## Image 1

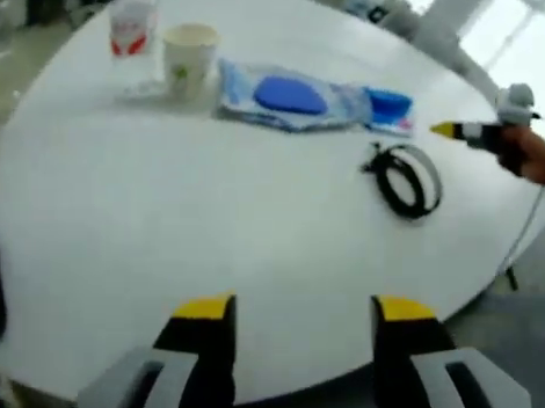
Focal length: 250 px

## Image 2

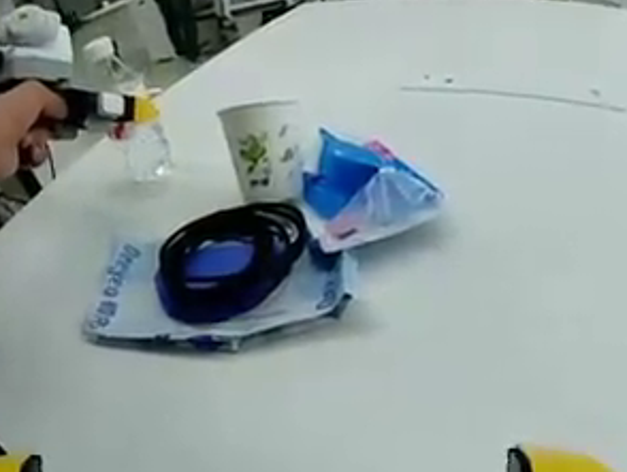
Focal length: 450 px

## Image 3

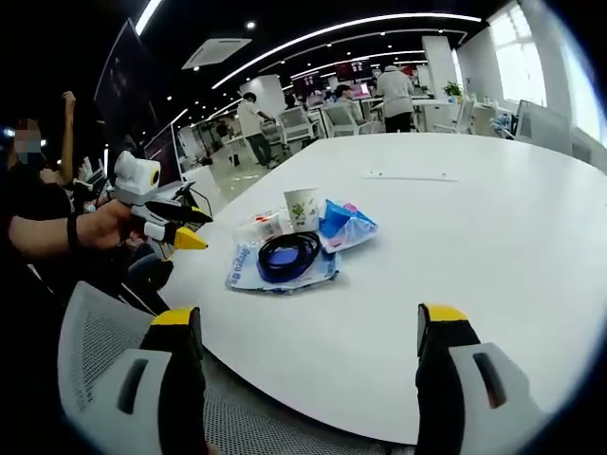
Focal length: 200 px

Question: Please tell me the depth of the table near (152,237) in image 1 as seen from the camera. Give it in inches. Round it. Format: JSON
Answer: {"value_in": 7}

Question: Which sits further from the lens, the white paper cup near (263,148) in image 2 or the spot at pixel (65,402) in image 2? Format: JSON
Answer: {"value": "white paper cup near (263,148) in image 2"}

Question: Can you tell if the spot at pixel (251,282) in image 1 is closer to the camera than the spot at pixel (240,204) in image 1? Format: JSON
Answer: {"value": true}

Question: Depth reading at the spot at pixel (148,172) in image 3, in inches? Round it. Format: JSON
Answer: {"value_in": 8}

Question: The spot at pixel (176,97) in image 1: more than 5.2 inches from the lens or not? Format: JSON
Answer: {"value": true}

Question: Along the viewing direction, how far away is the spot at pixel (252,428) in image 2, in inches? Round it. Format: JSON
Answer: {"value_in": 9}

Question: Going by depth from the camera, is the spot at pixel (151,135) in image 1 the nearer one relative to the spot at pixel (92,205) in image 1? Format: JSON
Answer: {"value": false}

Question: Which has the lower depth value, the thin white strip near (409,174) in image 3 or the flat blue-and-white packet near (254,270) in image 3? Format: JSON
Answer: {"value": "flat blue-and-white packet"}

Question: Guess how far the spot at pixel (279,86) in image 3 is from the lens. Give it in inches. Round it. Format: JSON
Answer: {"value_in": 191}

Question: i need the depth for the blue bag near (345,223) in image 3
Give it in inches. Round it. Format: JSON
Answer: {"value_in": 13}

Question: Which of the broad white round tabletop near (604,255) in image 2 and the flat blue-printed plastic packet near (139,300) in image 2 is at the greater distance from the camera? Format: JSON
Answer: {"value": "flat blue-printed plastic packet"}

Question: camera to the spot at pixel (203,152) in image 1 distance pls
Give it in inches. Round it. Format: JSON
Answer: {"value_in": 9}

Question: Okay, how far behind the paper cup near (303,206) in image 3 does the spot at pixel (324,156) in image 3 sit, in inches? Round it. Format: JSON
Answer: {"value_in": 18}

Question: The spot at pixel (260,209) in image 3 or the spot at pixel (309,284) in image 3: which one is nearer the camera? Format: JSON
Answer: {"value": "spot at pixel (309,284) in image 3"}

